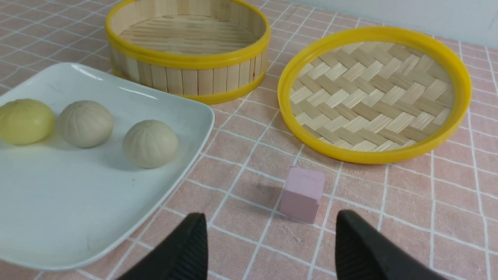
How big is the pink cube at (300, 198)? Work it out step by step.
Physical span: about 4.7 cm
Endpoints: (295, 219), (308, 170)
Span in pixels = sqrt((308 - 295)^2 + (219 - 170)^2) = 51 px
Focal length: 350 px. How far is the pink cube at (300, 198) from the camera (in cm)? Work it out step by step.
Distance from the camera = focal length * physical span / span in pixels = 350 * 4.7 / 51 = 32.3 cm
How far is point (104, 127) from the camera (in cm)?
36.4
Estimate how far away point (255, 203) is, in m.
0.341
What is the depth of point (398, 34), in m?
0.486
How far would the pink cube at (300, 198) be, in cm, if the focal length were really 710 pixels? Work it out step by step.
Distance from the camera = focal length * physical span / span in pixels = 710 * 4.7 / 51 = 65.4 cm
